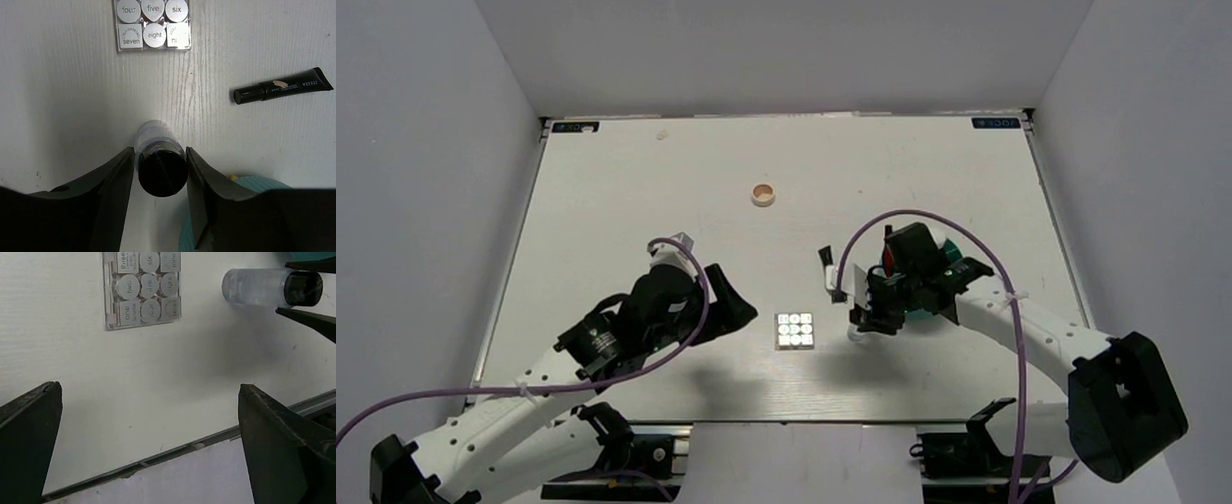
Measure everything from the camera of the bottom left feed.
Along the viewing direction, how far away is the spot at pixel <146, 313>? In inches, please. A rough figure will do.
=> 12in from the camera.
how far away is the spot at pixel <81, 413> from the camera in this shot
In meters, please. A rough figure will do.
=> Around 0.29m.
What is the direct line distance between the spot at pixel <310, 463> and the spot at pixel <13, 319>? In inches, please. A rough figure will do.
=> Just about 9in.
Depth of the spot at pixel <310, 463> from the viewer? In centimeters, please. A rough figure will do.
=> Looks like 8cm.
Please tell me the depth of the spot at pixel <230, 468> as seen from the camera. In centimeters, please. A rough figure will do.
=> Roughly 42cm.
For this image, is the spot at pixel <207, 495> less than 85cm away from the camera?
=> yep
